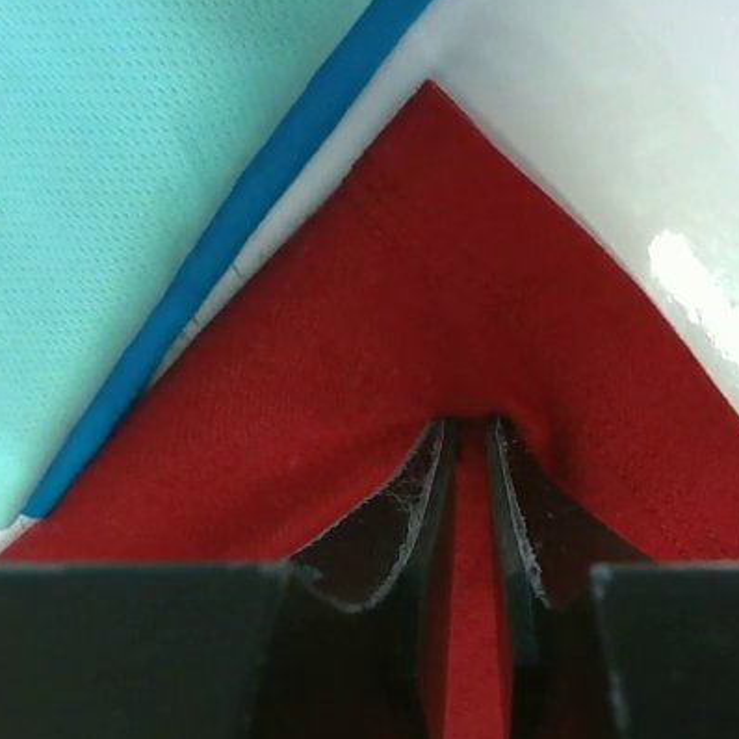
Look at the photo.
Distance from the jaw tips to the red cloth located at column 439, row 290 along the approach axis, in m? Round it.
Something like 0.02 m.
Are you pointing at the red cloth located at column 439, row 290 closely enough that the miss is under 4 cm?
yes
